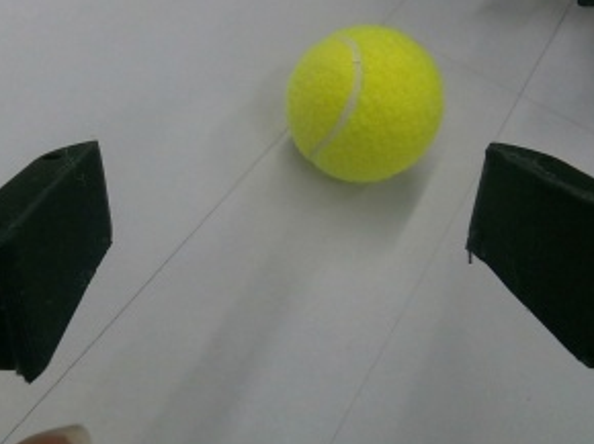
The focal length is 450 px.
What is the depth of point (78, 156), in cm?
8.8
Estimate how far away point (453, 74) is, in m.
0.263
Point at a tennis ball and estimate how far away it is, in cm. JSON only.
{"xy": [365, 84], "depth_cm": 16.6}
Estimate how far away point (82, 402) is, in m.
0.156
